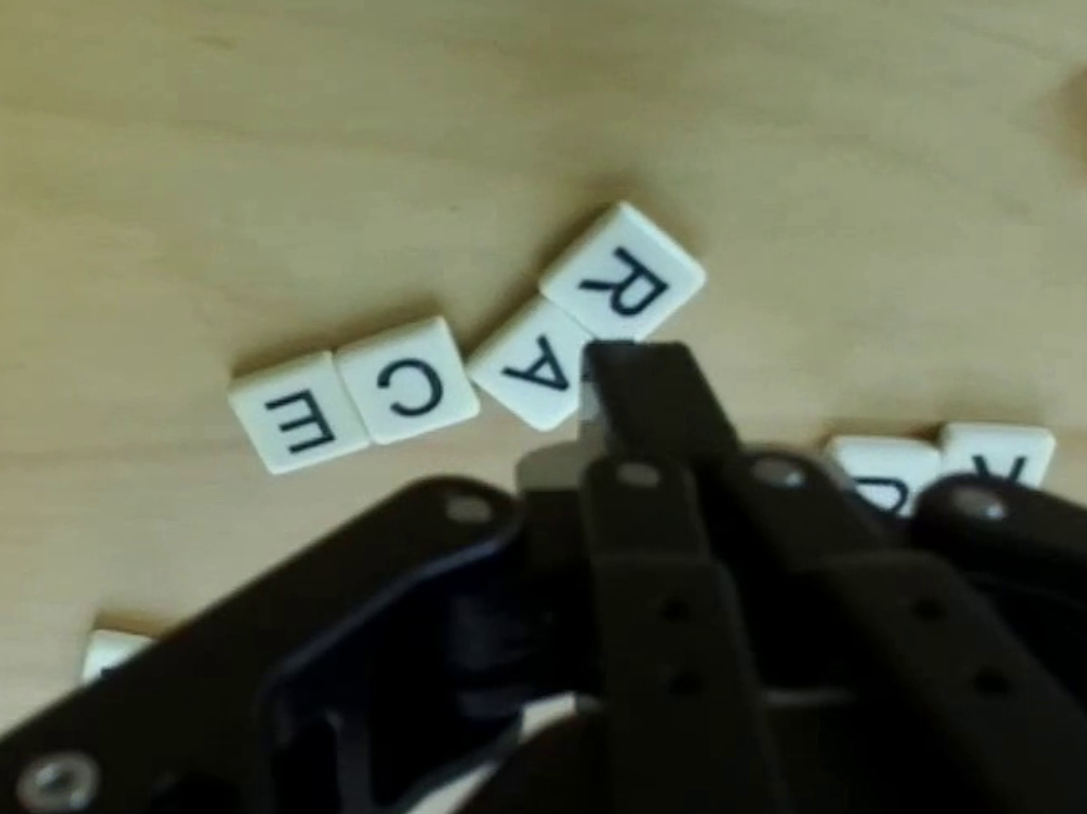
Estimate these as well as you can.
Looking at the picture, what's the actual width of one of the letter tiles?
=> approximately 19 millimetres
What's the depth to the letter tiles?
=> approximately 194 millimetres
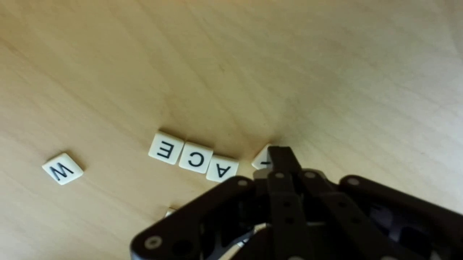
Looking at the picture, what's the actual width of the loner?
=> approximately 19 millimetres
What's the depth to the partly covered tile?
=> approximately 176 millimetres
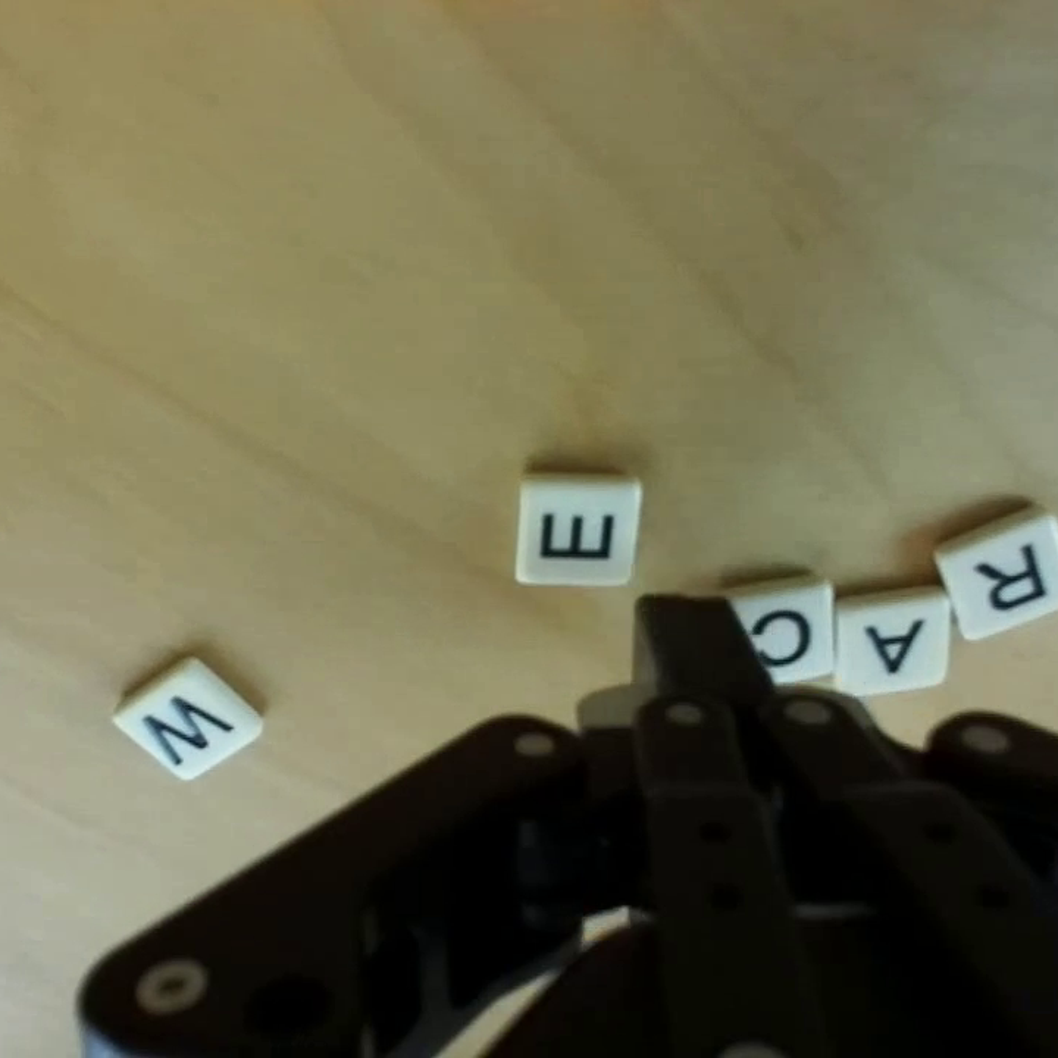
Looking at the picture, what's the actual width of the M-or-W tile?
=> approximately 19 millimetres
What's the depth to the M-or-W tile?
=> approximately 184 millimetres
